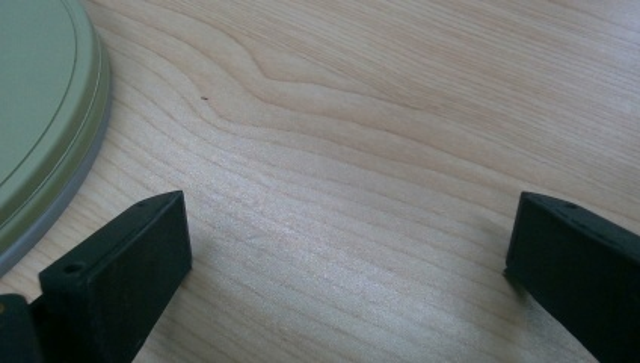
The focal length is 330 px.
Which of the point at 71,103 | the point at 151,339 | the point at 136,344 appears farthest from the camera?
the point at 71,103

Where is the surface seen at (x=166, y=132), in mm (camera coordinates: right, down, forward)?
(-55, -17, 117)

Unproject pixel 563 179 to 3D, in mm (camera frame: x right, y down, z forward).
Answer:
(81, -1, 108)

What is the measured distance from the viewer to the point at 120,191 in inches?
4.21

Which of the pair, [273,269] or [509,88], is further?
[509,88]

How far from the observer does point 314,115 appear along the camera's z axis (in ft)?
0.394

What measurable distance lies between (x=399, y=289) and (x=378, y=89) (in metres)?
0.073

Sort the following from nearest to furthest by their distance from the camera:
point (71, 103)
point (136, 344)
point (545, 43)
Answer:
point (136, 344), point (71, 103), point (545, 43)

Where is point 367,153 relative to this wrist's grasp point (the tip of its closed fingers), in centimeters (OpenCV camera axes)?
(0.8, -1.6, 0.0)

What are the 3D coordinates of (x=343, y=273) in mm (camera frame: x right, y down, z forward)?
(7, 27, 95)

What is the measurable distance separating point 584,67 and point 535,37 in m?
0.023

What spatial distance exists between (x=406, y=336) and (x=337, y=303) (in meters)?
0.020

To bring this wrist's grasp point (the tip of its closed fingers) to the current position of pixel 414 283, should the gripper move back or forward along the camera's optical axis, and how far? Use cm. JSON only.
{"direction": "back", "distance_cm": 1.9}

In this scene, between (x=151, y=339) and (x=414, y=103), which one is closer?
(x=151, y=339)

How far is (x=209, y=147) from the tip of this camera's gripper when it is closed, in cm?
5.1

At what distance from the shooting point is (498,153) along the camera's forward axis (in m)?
0.112

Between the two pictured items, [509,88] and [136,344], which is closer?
[136,344]

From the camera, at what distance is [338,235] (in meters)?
0.100

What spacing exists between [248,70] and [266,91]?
1.4 cm

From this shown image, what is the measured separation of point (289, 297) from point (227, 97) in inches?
3.01

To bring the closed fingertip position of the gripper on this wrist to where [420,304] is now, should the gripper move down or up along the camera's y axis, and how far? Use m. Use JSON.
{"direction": "down", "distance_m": 0.028}

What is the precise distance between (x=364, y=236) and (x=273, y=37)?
9.3 cm

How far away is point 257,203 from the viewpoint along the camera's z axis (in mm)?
105

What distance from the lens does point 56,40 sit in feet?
0.401

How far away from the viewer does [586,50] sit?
0.441 ft

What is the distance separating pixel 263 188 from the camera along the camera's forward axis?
107 millimetres

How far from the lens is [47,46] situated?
12.1cm
